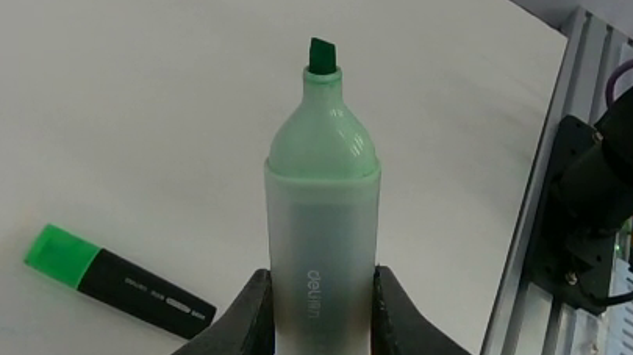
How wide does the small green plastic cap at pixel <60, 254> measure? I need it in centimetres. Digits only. 3
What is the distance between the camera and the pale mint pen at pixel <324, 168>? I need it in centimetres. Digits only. 12
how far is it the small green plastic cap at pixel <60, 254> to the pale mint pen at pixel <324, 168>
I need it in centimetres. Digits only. 26
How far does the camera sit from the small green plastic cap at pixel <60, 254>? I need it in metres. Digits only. 0.33
